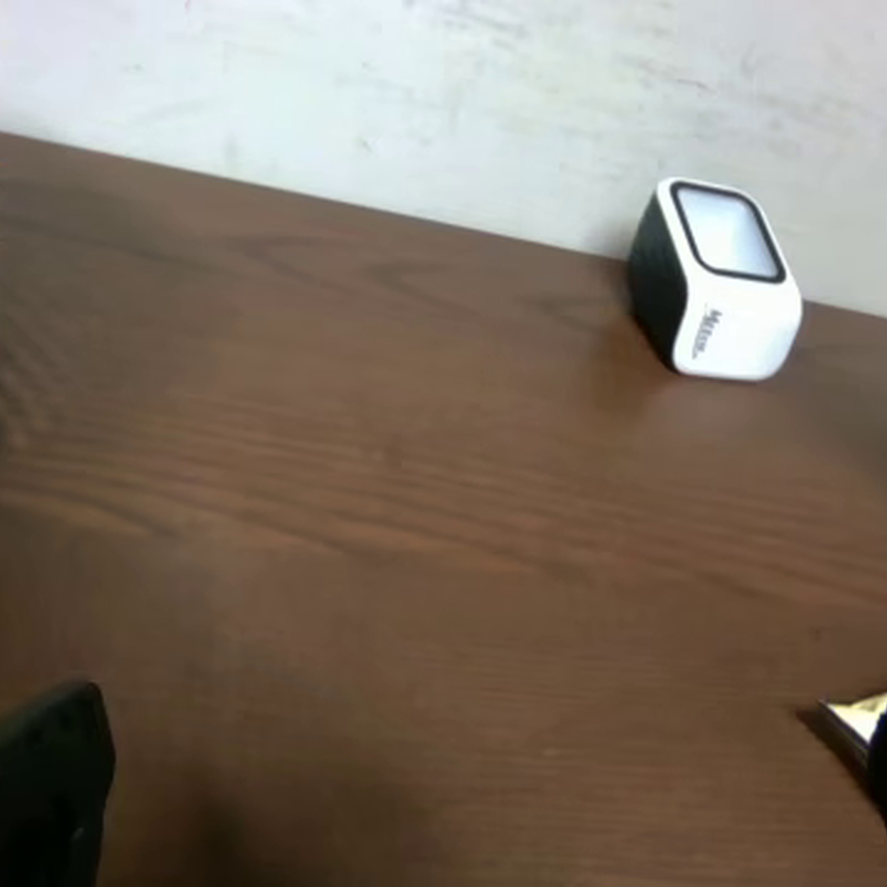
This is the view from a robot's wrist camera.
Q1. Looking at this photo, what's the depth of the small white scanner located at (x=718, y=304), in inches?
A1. 19.0 in

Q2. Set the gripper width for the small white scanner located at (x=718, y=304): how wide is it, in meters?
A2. 0.113 m

